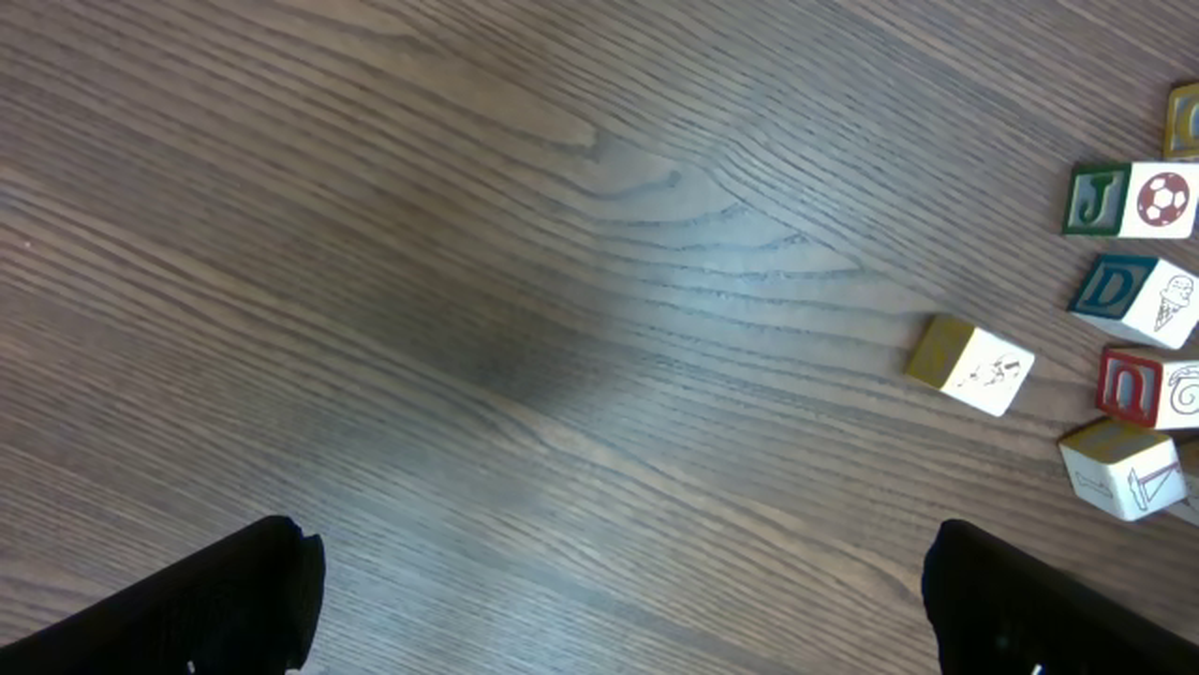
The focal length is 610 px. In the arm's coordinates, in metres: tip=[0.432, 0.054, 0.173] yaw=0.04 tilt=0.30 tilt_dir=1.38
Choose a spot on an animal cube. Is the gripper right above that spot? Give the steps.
Animal cube: at (967, 362)
Spot straight below the gripper: (572, 348)
Gap right in the picture ≈ 0.162 m
Gap up in the picture ≈ 0.000 m
Picture right, in the arm's axes = (cos(yaw), sin(yaw)) = (cos(0.04), sin(0.04)) = (0.999, 0.040)
Picture up, in the arm's axes = (-sin(yaw), cos(yaw)) = (-0.040, 0.999)
Move = gap right * picture right + gap up * picture up = 0.162 * (0.999, 0.040) + 0.000 * (-0.040, 0.999) = (0.162, 0.006) m
New position = tip + move = (0.432, 0.054) + (0.162, 0.006) = (0.594, 0.060) m
Distance to move = sqrt(0.162^2 + 0.006^2) = 0.162 m
Lined up (within 0.02 m)? 0.162 >= 0.02, so no
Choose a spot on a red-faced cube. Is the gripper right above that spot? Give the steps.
Red-faced cube: at (1147, 375)
Spot straight below the gripper: (572, 348)
Gap right in the picture ≈ 0.252 m
Gap up in the picture ≈ -0.008 m
Picture right, in the arm's axes = (cos(yaw), sin(yaw)) = (cos(0.04), sin(0.04)) = (0.999, 0.040)
Picture up, in the arm's axes = (-sin(yaw), cos(yaw)) = (-0.040, 0.999)
Move = gap right * picture right + gap up * picture up = 0.252 * (0.999, 0.040) + (-0.008) * (-0.040, 0.999) = (0.252, 0.002) m
New position = tip + move = (0.432, 0.054) + (0.252, 0.002) = (0.684, 0.056) m
Distance to move = sqrt(0.252^2 + 0.002^2) = 0.252 m
Lined up (within 0.02 m)? 0.252 >= 0.02, so no
